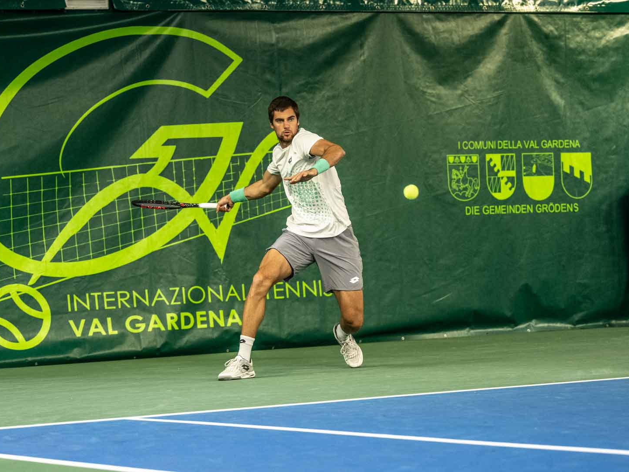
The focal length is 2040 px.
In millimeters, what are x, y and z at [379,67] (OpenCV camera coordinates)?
(533, -1374, 16662)

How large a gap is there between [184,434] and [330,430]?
1.84ft

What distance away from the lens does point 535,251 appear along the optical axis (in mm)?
17361

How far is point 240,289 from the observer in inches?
627

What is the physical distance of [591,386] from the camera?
9880mm

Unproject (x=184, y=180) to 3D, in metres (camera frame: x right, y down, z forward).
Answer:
(-1.00, -0.43, 15.67)

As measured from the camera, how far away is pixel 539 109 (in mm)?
17455

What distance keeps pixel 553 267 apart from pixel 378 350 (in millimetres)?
2665

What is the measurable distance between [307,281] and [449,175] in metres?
1.62

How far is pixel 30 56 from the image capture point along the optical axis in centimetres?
1517

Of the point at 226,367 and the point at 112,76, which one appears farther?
the point at 112,76

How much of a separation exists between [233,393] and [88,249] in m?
5.06

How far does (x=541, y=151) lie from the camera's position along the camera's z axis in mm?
17471

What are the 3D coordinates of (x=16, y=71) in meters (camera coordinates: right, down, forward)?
(-2.21, -1.22, 15.11)

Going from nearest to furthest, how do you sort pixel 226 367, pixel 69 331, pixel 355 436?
pixel 355 436 → pixel 226 367 → pixel 69 331

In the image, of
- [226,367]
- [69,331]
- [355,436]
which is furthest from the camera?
[69,331]

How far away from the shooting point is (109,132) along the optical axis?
1542 centimetres

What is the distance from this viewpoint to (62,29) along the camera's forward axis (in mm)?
15320

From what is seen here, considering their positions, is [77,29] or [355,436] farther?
[77,29]

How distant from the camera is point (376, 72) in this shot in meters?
16.6

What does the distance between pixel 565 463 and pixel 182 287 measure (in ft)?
32.1

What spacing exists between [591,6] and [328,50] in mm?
2630
